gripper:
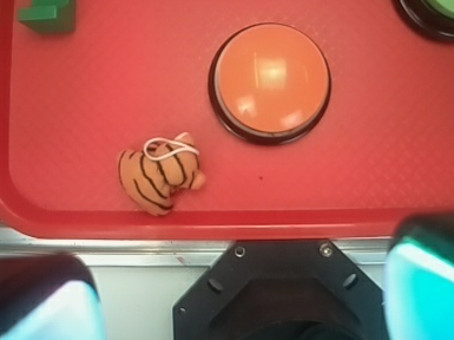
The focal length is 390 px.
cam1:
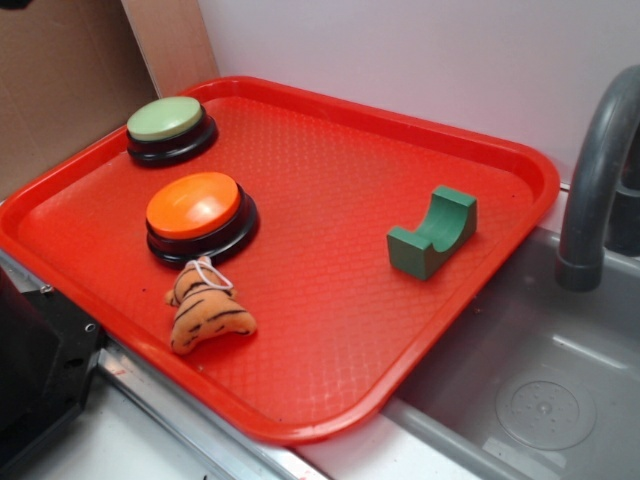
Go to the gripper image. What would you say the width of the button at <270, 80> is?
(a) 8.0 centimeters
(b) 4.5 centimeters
(a)
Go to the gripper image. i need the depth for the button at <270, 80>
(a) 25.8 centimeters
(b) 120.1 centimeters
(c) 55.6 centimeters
(a)
